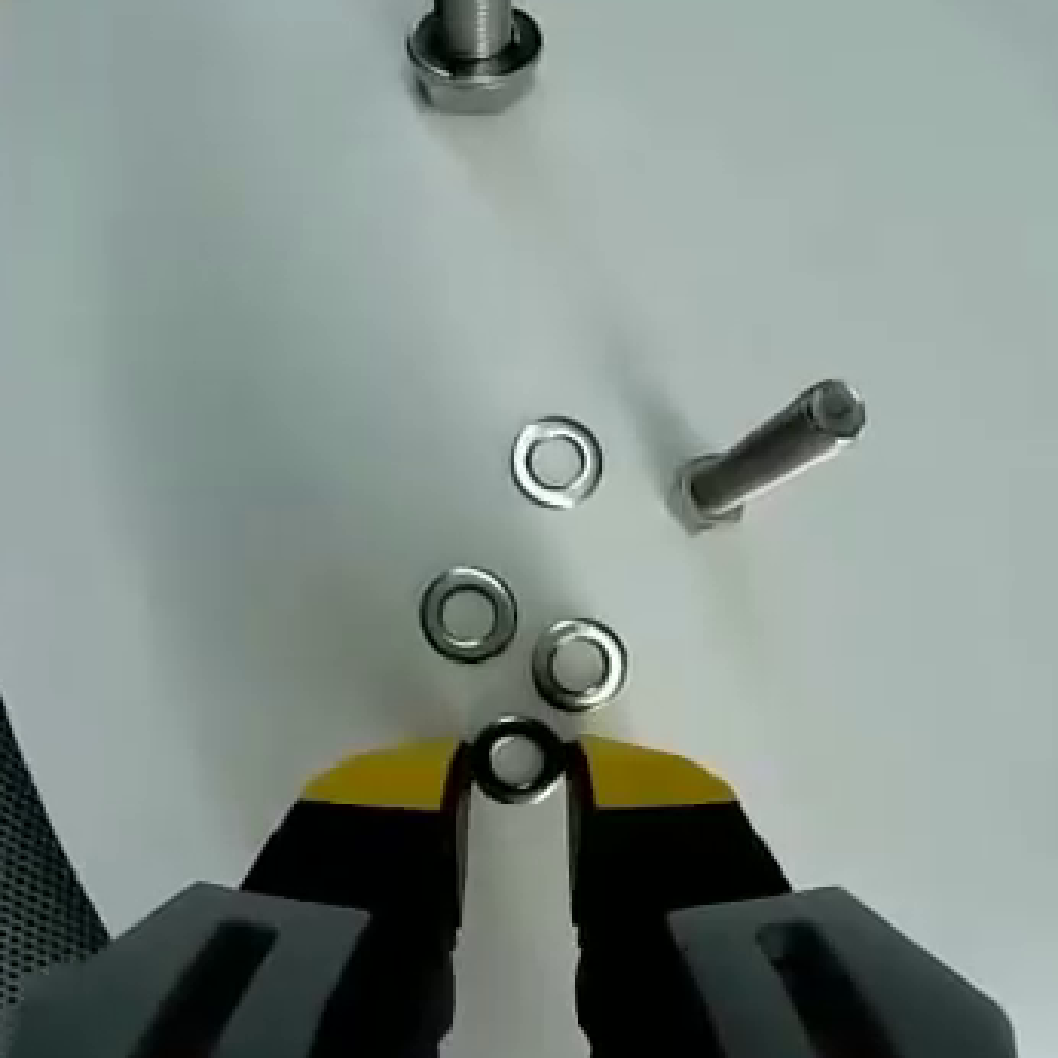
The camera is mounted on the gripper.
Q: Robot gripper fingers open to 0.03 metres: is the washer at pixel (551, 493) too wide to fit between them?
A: no
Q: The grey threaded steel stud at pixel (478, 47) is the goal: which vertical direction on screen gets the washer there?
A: up
